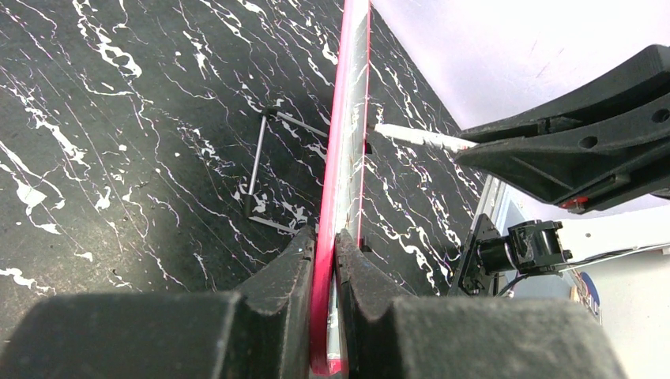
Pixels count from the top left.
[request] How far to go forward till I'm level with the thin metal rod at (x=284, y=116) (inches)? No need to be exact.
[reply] 11in
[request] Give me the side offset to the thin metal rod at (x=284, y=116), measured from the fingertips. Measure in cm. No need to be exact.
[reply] left 6cm
